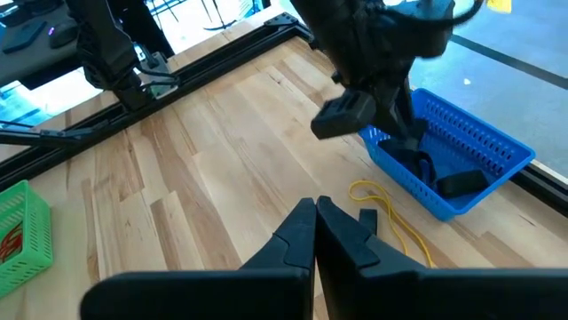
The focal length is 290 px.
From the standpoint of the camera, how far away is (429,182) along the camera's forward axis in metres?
0.35

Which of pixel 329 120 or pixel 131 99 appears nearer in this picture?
pixel 329 120

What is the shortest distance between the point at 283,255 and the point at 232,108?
0.50 metres

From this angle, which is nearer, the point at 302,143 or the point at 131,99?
the point at 302,143

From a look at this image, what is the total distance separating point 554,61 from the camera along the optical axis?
61.42 inches

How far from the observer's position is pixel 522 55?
164.1 cm

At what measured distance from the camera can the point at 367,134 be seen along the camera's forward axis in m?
0.37

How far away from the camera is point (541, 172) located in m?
0.32

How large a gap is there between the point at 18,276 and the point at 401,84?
0.54 metres

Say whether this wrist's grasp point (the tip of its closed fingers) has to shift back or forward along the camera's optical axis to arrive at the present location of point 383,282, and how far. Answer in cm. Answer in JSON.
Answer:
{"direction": "back", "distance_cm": 6.2}

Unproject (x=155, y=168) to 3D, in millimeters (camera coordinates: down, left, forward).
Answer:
(13, 225, 483)

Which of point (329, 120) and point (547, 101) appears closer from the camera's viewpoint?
point (329, 120)

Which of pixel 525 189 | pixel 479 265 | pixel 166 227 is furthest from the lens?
pixel 166 227

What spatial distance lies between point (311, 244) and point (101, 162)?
1.890ft

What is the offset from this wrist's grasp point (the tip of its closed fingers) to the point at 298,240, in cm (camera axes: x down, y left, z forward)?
(0.1, 0.8, -4.0)

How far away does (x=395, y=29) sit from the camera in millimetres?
235

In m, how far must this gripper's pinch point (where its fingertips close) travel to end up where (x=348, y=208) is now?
0.26

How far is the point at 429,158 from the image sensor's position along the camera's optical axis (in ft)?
1.16

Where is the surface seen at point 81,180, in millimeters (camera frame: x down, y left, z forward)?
(34, 371, 509)

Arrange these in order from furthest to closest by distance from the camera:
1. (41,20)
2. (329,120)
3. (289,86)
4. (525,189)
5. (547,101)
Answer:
1. (547,101)
2. (41,20)
3. (289,86)
4. (525,189)
5. (329,120)

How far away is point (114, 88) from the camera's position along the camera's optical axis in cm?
51.9

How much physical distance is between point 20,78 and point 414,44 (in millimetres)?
933

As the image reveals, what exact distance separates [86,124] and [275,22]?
0.46m

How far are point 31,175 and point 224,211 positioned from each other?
42.1cm

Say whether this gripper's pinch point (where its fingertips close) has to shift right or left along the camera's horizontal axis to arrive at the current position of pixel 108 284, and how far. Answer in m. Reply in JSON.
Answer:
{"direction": "left", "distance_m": 0.032}

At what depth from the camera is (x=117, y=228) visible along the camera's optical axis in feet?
1.39

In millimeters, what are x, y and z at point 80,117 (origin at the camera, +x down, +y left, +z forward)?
(-96, 465, 633)
